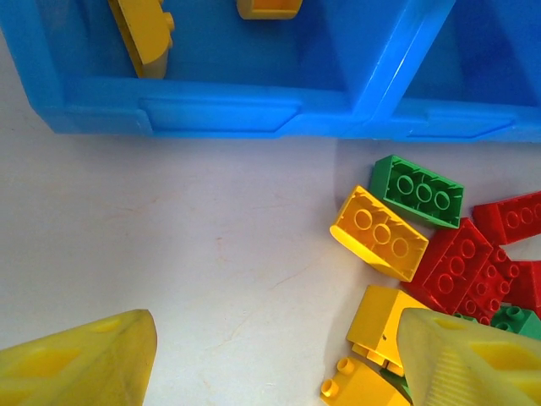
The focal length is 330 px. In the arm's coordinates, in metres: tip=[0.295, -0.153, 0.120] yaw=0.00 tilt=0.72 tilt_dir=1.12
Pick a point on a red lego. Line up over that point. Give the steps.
Red lego: at (510, 220)
Going straight down, the gripper lands at: (212, 296)
Gap right in the image ~ 0.219 m
Gap up in the image ~ 0.047 m
Image right, in the arm's axes = (cos(yaw), sin(yaw)) = (cos(0.00), sin(0.00)) = (1.000, 0.000)
Image up, in the arm's axes = (-sin(yaw), cos(yaw)) = (0.000, 1.000)
Move = gap right * image right + gap up * image up = 0.219 * (1.000, 0.000) + 0.047 * (0.000, 1.000) = (0.219, 0.047) m
Target = tip + move = (0.295, -0.153) + (0.219, 0.047) = (0.514, -0.106) m
Distance to move = sqrt(0.219**2 + 0.047**2) = 0.224 m
Lined up already (within 0.02 m)? 0.224 >= 0.02, so no
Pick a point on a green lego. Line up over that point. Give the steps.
Green lego: at (416, 192)
Going straight down, the gripper lands at: (212, 296)
Gap right in the image ~ 0.128 m
Gap up in the image ~ 0.062 m
Image right, in the arm's axes = (cos(yaw), sin(yaw)) = (cos(0.00), sin(0.00)) = (1.000, 0.000)
Image up, in the arm's axes = (-sin(yaw), cos(yaw)) = (0.000, 1.000)
Move = gap right * image right + gap up * image up = 0.128 * (1.000, 0.000) + 0.062 * (0.000, 1.000) = (0.128, 0.062) m
Target = tip + move = (0.295, -0.153) + (0.128, 0.062) = (0.423, -0.091) m
Distance to move = sqrt(0.128**2 + 0.062**2) = 0.142 m
Lined up already (within 0.02 m)? 0.142 >= 0.02, so no
